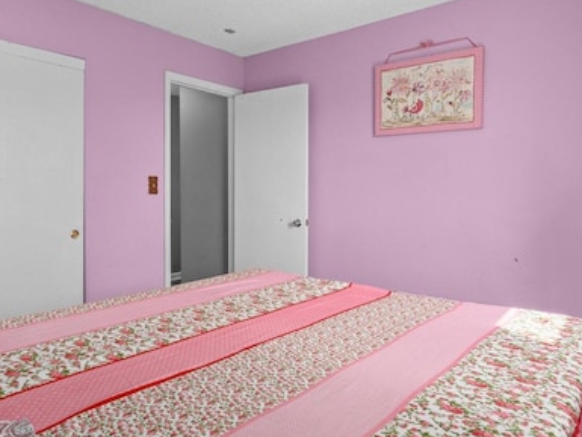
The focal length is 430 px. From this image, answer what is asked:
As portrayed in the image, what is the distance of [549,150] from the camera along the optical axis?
2.67m

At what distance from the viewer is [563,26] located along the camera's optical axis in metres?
2.57

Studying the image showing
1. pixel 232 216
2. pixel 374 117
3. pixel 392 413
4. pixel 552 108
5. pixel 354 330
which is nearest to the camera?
pixel 392 413

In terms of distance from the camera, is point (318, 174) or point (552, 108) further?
point (318, 174)

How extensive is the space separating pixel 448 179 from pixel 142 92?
226cm

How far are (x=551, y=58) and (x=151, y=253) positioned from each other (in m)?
2.90

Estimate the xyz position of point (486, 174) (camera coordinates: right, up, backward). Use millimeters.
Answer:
(1217, 287, -2871)

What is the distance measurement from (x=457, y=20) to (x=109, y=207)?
266cm

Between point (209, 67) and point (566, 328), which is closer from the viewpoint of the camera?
point (566, 328)

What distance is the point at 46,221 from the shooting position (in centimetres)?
259

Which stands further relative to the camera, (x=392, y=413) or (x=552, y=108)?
(x=552, y=108)

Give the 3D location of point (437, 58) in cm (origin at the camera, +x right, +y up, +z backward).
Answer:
(97, 108, -297)

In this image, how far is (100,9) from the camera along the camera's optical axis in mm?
2798

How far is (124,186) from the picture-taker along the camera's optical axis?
3036 millimetres

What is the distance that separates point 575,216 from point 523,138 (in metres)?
0.53

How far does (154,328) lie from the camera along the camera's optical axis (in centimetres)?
147

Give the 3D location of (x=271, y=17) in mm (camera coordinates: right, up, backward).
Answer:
(-151, 1447, -3035)

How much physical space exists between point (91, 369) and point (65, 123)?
204 cm

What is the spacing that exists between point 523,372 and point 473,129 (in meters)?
1.99

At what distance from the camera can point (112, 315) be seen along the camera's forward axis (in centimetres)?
162

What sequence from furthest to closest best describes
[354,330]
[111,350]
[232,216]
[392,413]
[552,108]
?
[232,216]
[552,108]
[354,330]
[111,350]
[392,413]

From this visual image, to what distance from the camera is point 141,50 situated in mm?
3083

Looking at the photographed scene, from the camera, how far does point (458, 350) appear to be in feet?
4.63
